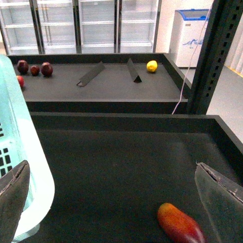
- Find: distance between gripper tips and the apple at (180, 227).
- Looks like 42.0 centimetres.
